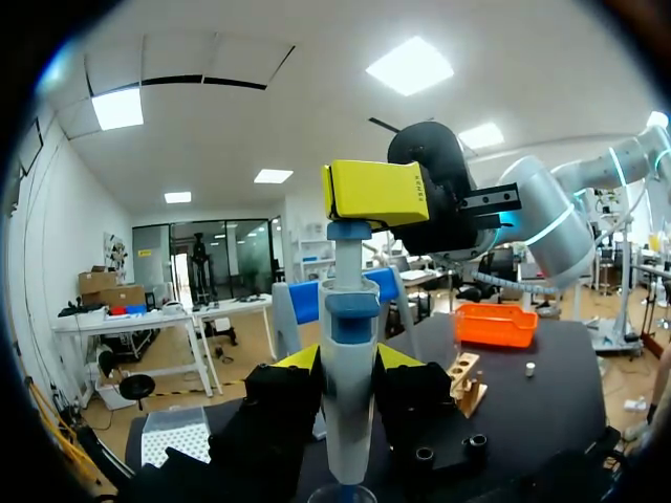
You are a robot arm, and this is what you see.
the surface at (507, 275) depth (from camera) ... 259 cm
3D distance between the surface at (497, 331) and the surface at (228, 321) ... 315 cm
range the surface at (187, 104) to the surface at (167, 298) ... 475 cm
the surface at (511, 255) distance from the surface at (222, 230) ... 636 cm
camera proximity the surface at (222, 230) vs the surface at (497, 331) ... the surface at (497, 331)
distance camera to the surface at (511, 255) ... 266 cm
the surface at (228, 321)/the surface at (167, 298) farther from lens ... the surface at (167, 298)
